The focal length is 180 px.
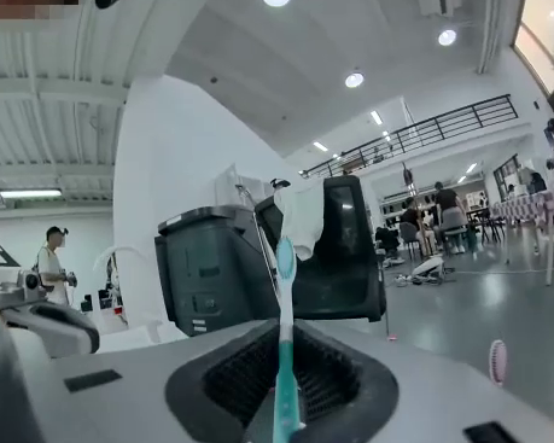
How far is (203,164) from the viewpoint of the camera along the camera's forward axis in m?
2.338

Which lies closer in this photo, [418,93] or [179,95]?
[179,95]

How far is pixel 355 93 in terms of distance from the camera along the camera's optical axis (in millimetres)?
4758

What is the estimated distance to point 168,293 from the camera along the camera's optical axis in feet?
3.277

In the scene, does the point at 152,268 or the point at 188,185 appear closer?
the point at 152,268

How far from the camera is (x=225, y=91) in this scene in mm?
4849

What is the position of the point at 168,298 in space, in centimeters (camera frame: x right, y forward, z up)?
(-67.7, 98.9, -46.7)

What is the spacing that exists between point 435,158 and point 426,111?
1583mm

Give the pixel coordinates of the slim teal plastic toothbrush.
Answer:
(283, 336)

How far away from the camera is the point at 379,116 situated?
5.055m

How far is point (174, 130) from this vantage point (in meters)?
2.089

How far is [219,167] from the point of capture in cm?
253.4

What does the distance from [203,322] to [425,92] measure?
708.8 cm

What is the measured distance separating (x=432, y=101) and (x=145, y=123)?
21.937 ft

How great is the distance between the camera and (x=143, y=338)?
58.3cm

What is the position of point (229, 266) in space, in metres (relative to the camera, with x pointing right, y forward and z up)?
(-0.238, 0.888, -0.222)

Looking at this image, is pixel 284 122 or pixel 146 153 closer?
pixel 146 153

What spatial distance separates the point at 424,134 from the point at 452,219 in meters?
3.155
